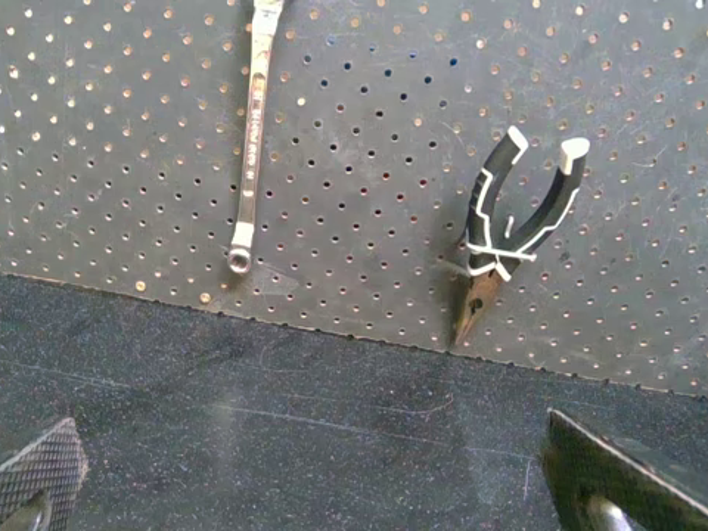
> Which of the surface at (33,24) and the surface at (645,173) is the camera farther from?
the surface at (645,173)
> How far is the surface at (378,142) from where the picture was taken?
12.6 inches
> How far into the scene is the surface at (31,177), counting from the camera?
12.7 inches
> The surface at (412,289) further away than the surface at (165,432)? Answer yes or no.
yes
> In this picture, how far from the camera is the surface at (359,235)?
13.6 inches
> Find the real distance, not the image one, between the surface at (33,24) and the surface at (412,289).
12.3 inches
